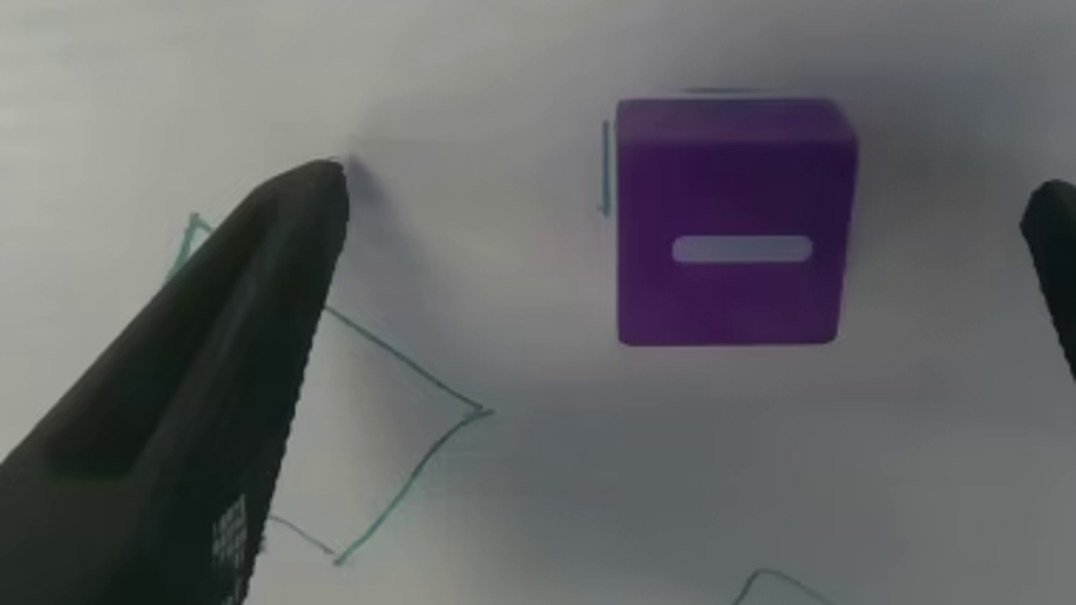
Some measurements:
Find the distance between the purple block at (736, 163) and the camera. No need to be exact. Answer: 4 in
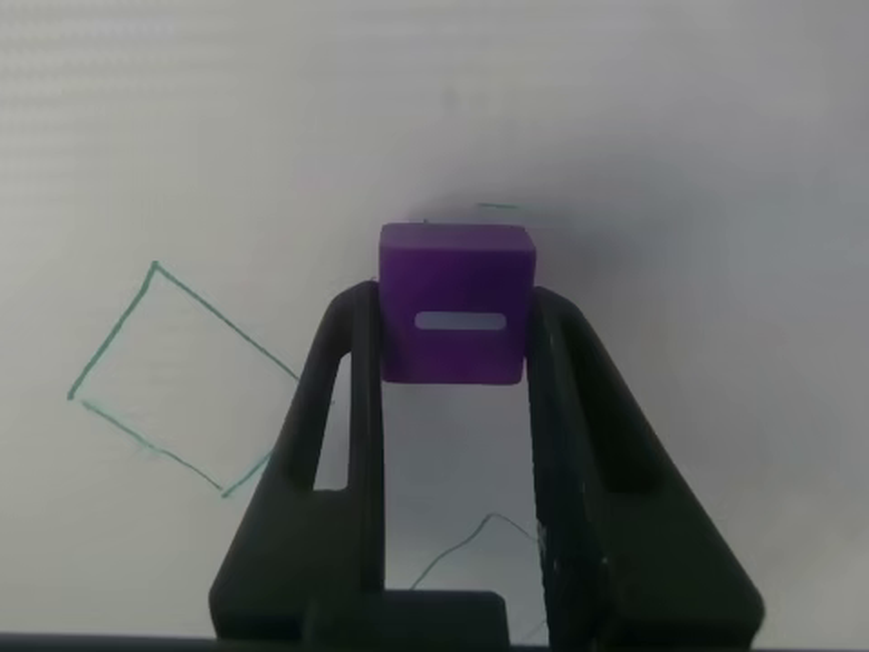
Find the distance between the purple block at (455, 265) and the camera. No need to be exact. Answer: 4 in
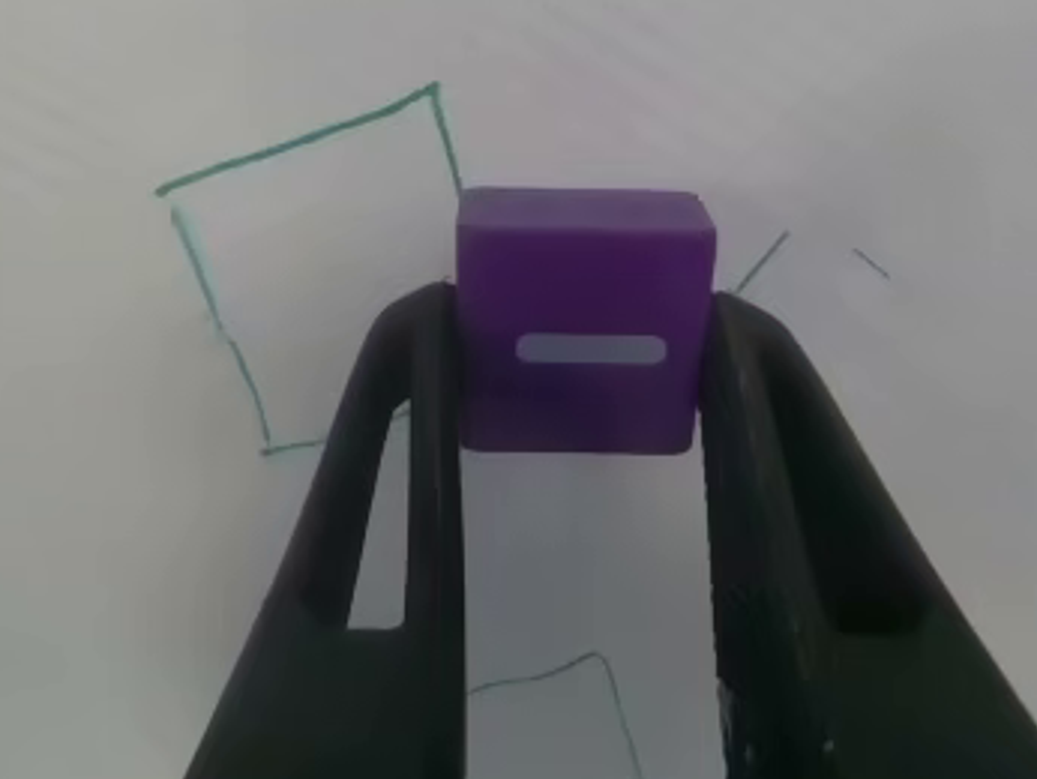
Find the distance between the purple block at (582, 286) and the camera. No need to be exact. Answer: 4 in
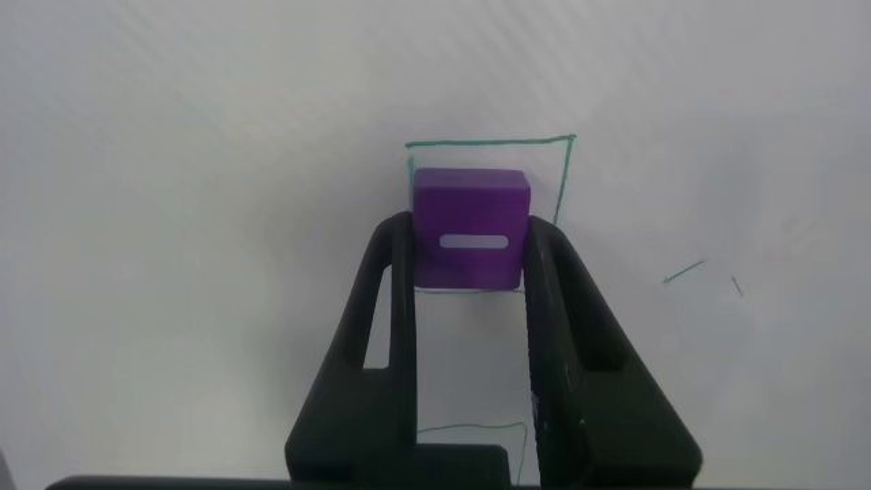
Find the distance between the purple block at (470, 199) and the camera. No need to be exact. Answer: 4 in
